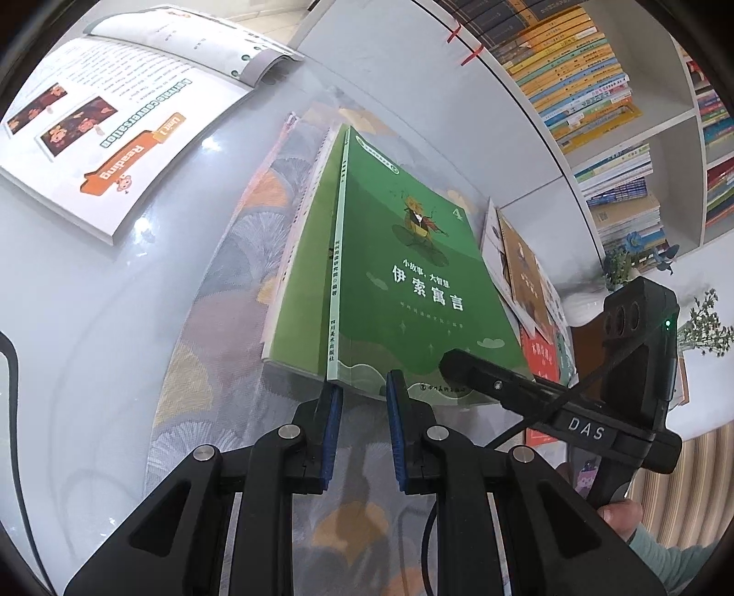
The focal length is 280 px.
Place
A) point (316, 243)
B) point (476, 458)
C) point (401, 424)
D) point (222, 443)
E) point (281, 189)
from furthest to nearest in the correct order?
1. point (281, 189)
2. point (316, 243)
3. point (222, 443)
4. point (401, 424)
5. point (476, 458)

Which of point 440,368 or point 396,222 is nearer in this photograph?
point 440,368

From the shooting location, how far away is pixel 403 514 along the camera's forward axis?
0.510ft

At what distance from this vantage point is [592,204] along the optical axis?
0.480 meters

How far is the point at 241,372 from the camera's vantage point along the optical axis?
0.127 m

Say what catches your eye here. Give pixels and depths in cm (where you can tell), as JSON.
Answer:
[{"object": "filled bookshelf", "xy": [596, 92]}, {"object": "open English textbook", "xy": [114, 123]}, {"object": "green book", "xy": [413, 284], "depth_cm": 17.7}]

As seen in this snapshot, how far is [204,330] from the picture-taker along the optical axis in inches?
4.76

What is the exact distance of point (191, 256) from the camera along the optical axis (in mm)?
127

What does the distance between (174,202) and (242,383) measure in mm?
111

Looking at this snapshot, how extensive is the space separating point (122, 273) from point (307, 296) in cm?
10.0

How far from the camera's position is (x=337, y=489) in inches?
5.35

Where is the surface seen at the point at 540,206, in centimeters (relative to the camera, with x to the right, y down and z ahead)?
(35.8, -19.9, 46.7)

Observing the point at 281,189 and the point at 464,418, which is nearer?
the point at 281,189

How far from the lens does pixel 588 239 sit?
1.629 feet

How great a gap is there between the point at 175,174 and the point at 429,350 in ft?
0.627

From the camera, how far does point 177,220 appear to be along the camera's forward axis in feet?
0.419

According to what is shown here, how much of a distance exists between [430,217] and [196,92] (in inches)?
9.15

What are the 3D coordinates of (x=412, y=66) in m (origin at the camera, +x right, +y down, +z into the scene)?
(0.067, -0.335, 0.286)
